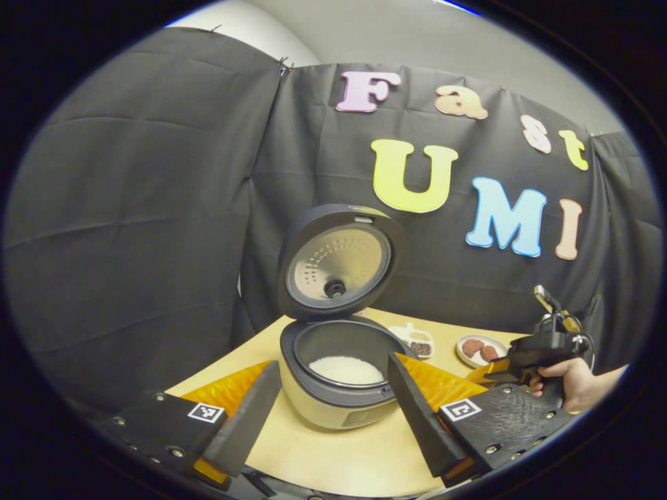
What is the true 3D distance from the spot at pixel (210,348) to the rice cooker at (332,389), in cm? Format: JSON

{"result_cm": 85.6}

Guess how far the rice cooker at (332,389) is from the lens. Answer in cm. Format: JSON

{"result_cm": 27.1}

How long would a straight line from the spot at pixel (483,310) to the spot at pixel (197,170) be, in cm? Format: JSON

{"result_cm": 136.0}

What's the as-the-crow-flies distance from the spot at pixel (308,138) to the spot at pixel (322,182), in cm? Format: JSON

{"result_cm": 26.8}

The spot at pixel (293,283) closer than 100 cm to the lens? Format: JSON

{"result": true}

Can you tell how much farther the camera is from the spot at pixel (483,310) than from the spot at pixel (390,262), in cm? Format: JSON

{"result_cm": 33.9}

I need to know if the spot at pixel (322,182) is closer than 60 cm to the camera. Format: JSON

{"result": false}

